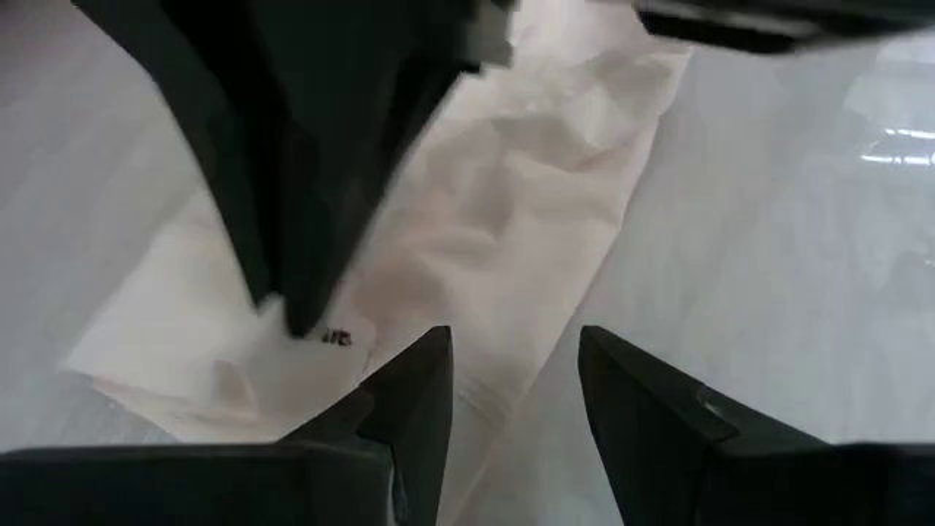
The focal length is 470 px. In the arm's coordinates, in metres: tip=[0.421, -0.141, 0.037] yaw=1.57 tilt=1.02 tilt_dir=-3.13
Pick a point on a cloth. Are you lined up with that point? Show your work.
Cloth: at (498, 224)
Going straight down, the gripper lands at: (511, 386)
Error right in the image: about -0.002 m
Error up in the image: about 0.050 m
Image right, in the arm's axes = (cos(yaw), sin(yaw)) = (cos(1.57), sin(1.57)) = (0.001, 1.000)
Image up, in the arm's axes = (-sin(yaw), cos(yaw)) = (-1.000, 0.001)
Move = error right * image right + error up * image up = -0.002 * (0.001, 1.000) + 0.050 * (-1.000, 0.001) = (-0.050, -0.002) m
New position = tip + move = (0.421, -0.141) + (-0.050, -0.002) = (0.371, -0.143) m
Distance to move = sqrt((-0.050)^2 + (-0.002)^2) = 0.050 m
Lined up (within 0.02 m)? 0.050 >= 0.02, so no
